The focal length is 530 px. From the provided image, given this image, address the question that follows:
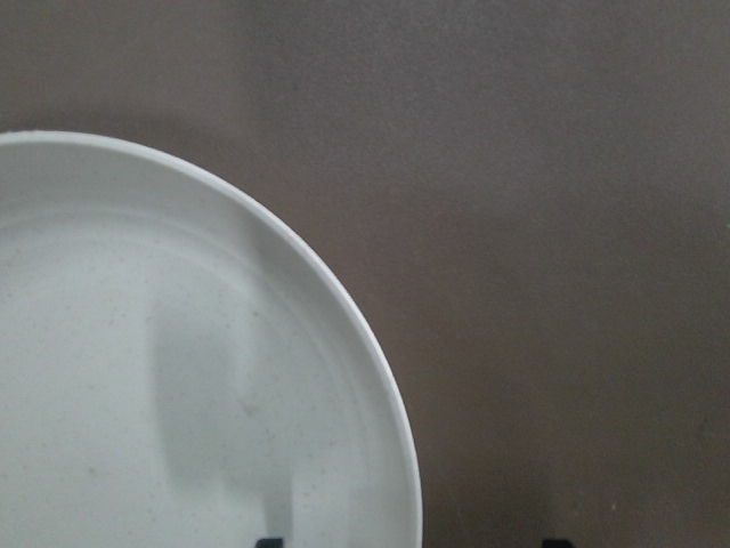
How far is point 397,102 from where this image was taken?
15.8 centimetres

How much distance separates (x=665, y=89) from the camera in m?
0.15

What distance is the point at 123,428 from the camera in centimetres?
16.5

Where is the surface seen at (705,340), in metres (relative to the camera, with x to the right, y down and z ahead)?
(0.101, 0.020, 0.156)

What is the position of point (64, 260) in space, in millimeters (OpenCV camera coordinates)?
(-93, -4, 163)

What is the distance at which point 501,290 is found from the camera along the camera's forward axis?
0.522 feet

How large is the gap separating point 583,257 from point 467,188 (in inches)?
1.58

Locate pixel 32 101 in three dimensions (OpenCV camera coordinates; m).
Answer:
(-0.105, -0.054, 0.165)

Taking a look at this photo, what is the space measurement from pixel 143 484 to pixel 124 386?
0.103 ft

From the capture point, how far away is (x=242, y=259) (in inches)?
6.17

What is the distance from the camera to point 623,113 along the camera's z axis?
0.15 metres

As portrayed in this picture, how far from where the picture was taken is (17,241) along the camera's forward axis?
161 millimetres

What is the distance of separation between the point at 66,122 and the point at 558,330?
16.5cm

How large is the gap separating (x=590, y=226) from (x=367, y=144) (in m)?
0.07

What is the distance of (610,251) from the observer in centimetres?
15.7

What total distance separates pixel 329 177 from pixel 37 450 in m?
0.13

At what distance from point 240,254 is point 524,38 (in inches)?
4.14

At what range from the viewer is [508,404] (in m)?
0.16
